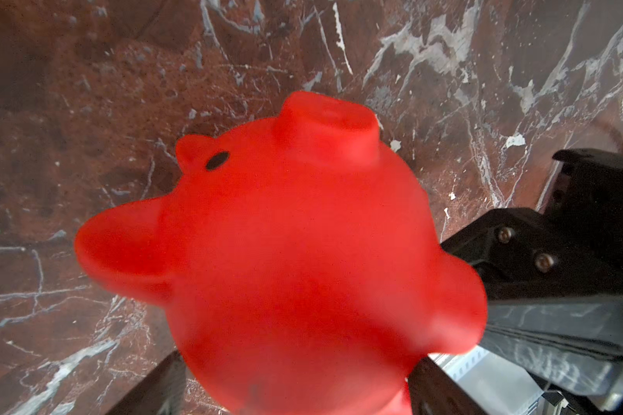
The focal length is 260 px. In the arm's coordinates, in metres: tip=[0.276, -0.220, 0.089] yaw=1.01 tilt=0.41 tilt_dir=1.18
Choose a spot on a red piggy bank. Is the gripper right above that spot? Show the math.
Red piggy bank: at (303, 279)
Spot straight below the gripper: (295, 366)
Offset right in the image ≈ -0.002 m
Offset up in the image ≈ 0.043 m
Image right, in the arm's axes = (cos(yaw), sin(yaw)) = (cos(1.01), sin(1.01)) = (0.532, 0.847)
Image up, in the arm's axes = (-sin(yaw), cos(yaw)) = (-0.847, 0.532)
Move = offset right × image right + offset up × image up = -0.002 × (0.532, 0.847) + 0.043 × (-0.847, 0.532) = (-0.037, 0.021) m
New position = tip + move = (0.276, -0.220) + (-0.037, 0.021) = (0.239, -0.199) m
Distance to move = √((-0.037)² + 0.021²) = 0.043 m
Lined up (within 0.02 m)? 0.043 ≥ 0.02, so no
